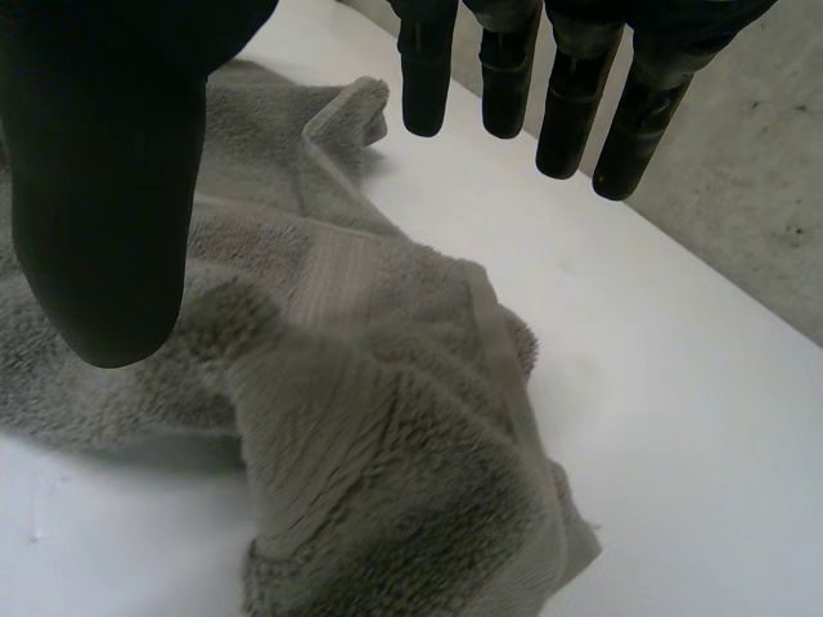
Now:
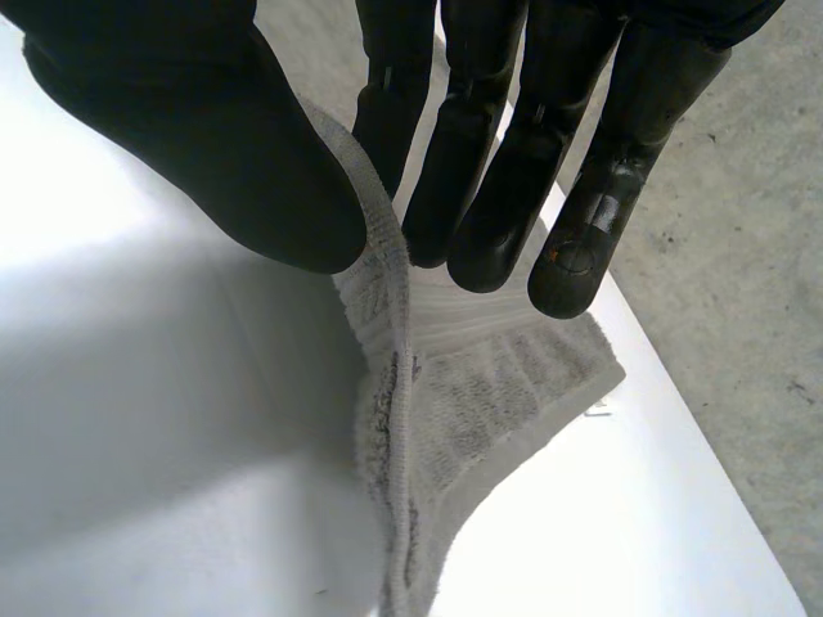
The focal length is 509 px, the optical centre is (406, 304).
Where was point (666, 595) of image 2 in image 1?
out of view
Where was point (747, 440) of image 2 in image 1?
out of view
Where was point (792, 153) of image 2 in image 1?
out of view
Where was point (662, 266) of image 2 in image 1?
[802, 262]
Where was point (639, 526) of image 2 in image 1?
out of view
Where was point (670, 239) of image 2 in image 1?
[799, 231]
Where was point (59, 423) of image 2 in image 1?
out of view
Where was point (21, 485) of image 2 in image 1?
out of view
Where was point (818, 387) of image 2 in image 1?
out of view
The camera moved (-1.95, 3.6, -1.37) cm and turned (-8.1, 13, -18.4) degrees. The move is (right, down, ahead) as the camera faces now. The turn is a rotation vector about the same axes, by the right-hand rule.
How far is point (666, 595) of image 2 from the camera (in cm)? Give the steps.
Match in image 1: out of view, so can't triangulate
Estimated depth ≈ 32.3 cm
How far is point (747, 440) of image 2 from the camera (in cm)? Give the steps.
Match in image 1: out of view, so can't triangulate
Estimated depth ≈ 56.8 cm
